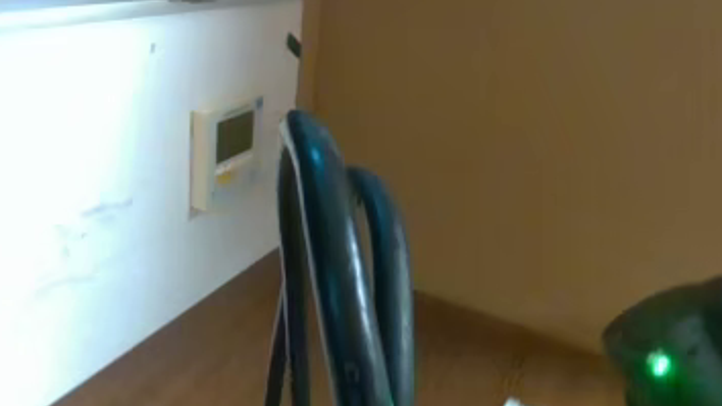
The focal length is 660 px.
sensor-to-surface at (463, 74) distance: 0.863 m
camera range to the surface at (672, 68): 0.751 m
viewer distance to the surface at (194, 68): 0.746 m
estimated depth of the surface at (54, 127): 0.590 m
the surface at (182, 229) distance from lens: 0.799 m
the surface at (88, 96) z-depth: 0.616 m
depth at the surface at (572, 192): 0.842 m
